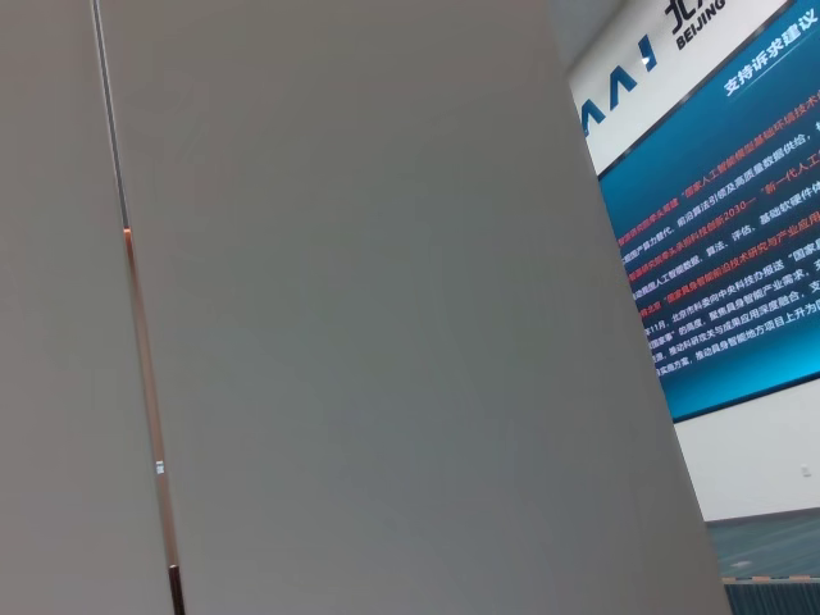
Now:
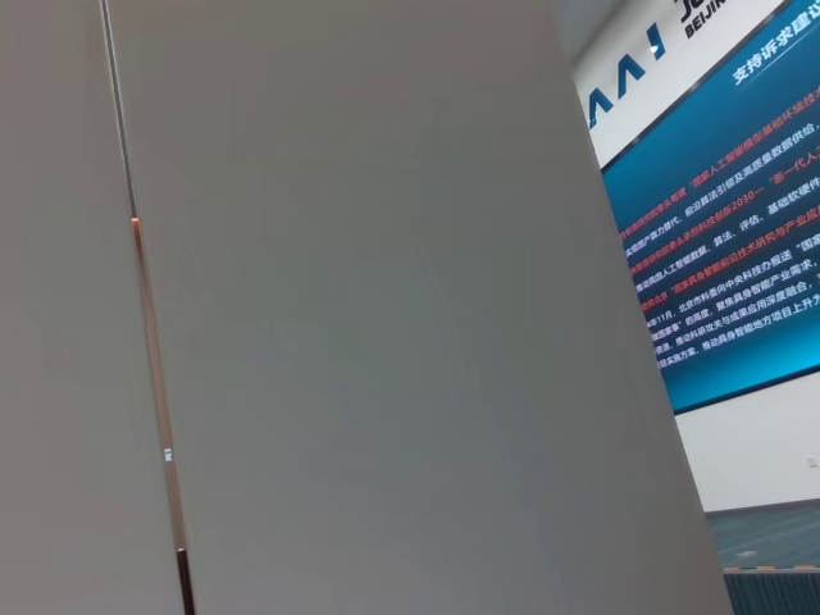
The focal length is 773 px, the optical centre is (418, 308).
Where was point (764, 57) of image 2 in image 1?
[754, 68]
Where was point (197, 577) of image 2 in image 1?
[190, 592]
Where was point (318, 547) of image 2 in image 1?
[314, 561]
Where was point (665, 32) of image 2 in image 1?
[657, 44]
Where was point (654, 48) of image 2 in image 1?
[645, 59]
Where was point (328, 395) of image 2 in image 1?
[324, 405]
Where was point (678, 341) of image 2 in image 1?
[671, 351]
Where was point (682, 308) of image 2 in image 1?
[675, 318]
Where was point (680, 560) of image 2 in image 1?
[682, 572]
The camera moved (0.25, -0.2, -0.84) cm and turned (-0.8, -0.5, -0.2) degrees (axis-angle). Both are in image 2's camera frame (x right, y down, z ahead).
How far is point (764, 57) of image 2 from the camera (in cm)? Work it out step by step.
In image 1: (754, 68)
Lens distortion: small
Without the rotation = (754, 68) rotated by (0.8, 0.5, 0.2) degrees = (764, 56)
Parallax in y = 56 − 57 = -1 px, too small to triangulate
Depth by eye ≈ 482.1 cm
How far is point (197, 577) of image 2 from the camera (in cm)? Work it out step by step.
In image 1: (190, 592)
Lens distortion: small
Without the rotation = (190, 592) rotated by (0.8, 0.5, 0.2) degrees = (197, 578)
Parallax in y = 578 − 577 = 1 px, too small to triangulate
Depth by eye ≈ 45.8 cm
